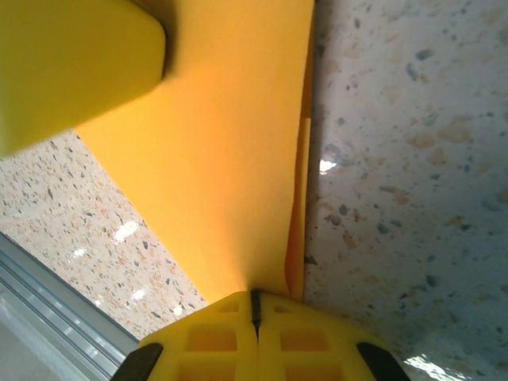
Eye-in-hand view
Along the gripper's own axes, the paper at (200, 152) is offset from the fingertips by 0.015 metres to the left, 0.047 metres up and 0.007 metres forward.
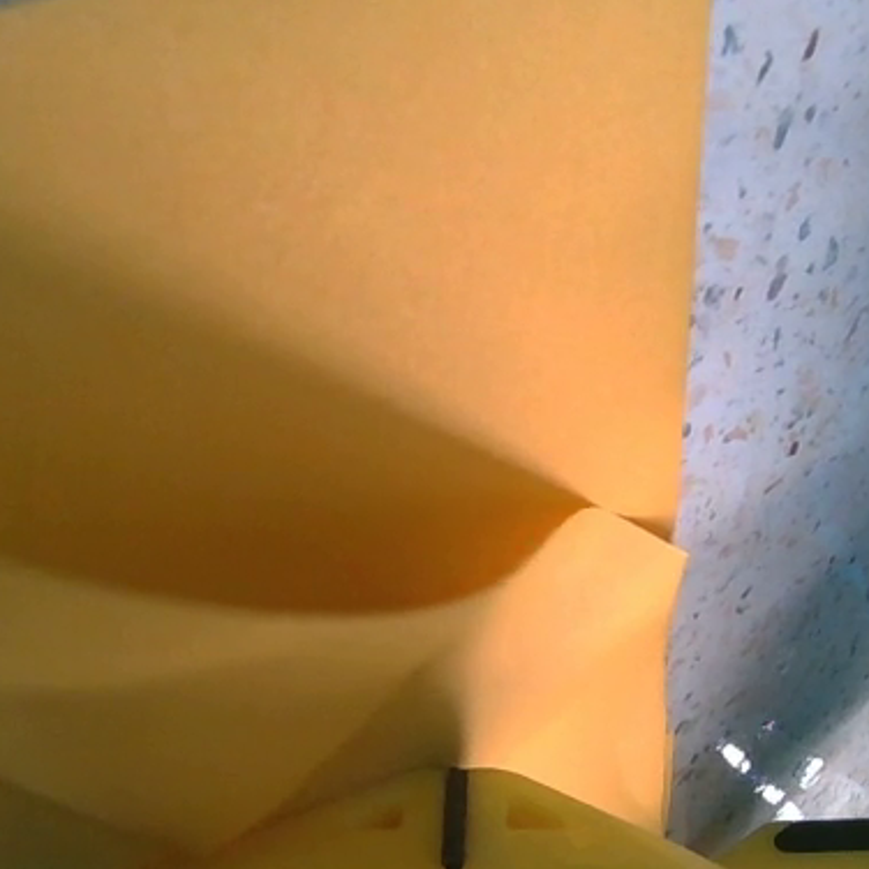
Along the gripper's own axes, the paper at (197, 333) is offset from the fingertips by 0.015 metres to the left, 0.057 metres up and 0.017 metres back.
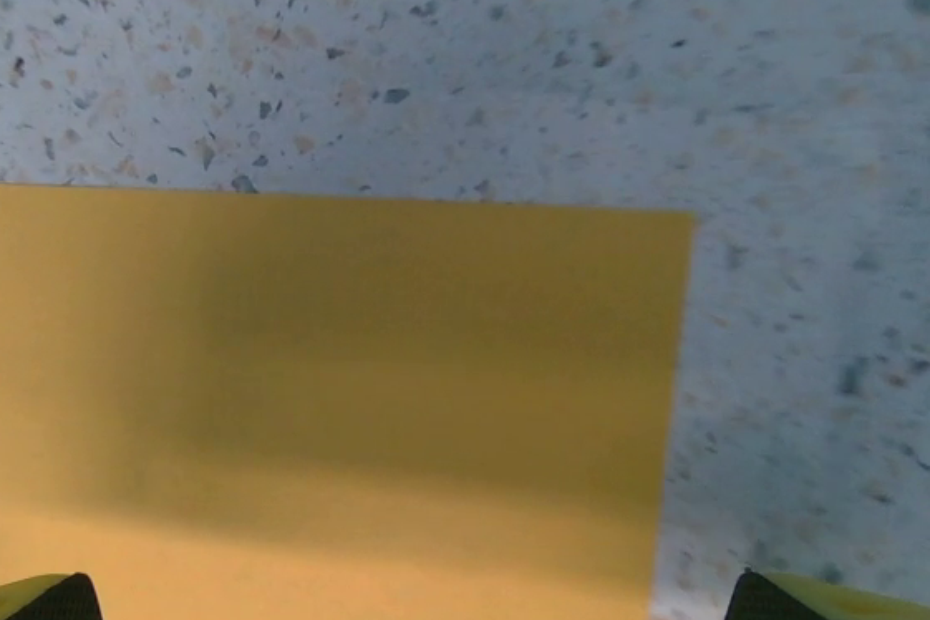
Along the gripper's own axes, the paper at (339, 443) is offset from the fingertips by 0.012 metres to the left, 0.012 metres up and 0.024 metres forward.
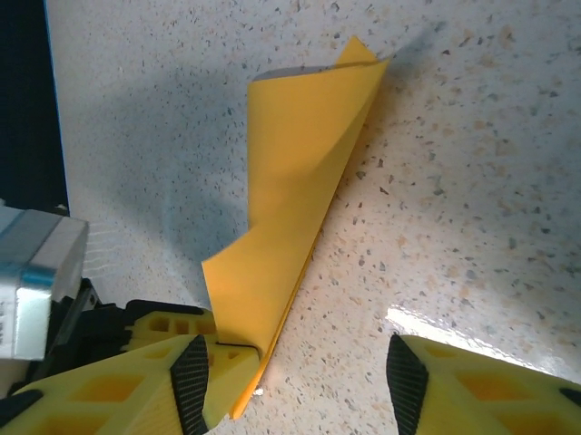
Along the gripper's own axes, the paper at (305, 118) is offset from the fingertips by 0.004 metres to the right, 0.046 metres up and 0.080 metres forward.
